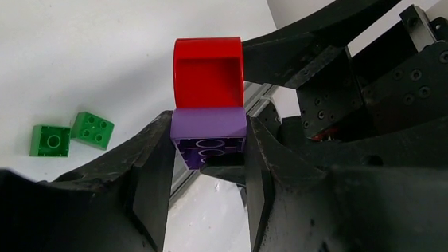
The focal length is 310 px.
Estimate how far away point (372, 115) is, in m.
0.17
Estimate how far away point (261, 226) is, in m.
0.08
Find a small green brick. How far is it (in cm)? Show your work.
Pixel: (91, 130)
Opposite edges: (74, 123), (110, 136)
Apparent span = √((110 − 74)² + (136 − 123)²) = 38 px
Actual span ≈ 4.2 cm
Depth = focal length × actual span ÷ apparent span = 310 × 4.2 ÷ 38 = 34.3 cm
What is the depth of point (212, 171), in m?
0.16
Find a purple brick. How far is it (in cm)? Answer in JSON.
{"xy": [203, 132], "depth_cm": 13.0}
